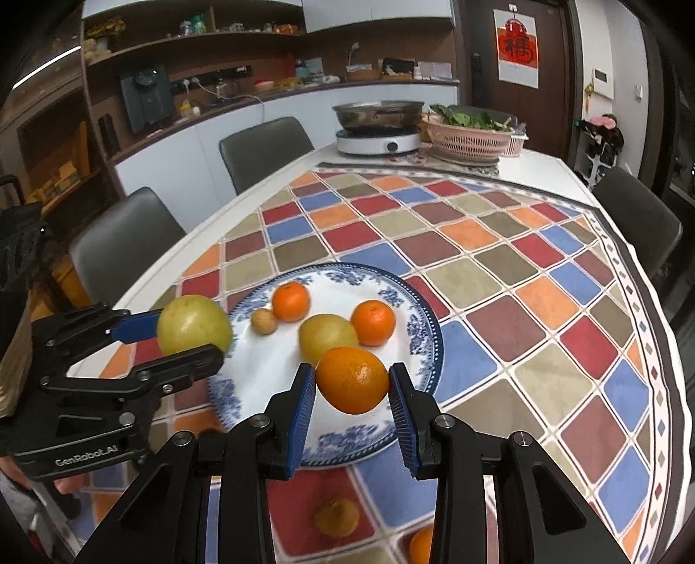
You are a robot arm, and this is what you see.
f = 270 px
> what depth is the smaller orange citrus fruit seen at (353, 380) at
The camera is 108 millimeters from the smaller orange citrus fruit seen at (353, 380).
> Is it the case that the dull brownish-orange fruit seen at (337, 517) lies farther from the camera than the point at (511, 324)? Write 1 for yes and 0 for no.
0
> How far from the camera would you say the little tan round fruit seen at (264, 321) is?
Depth: 248 millimeters.
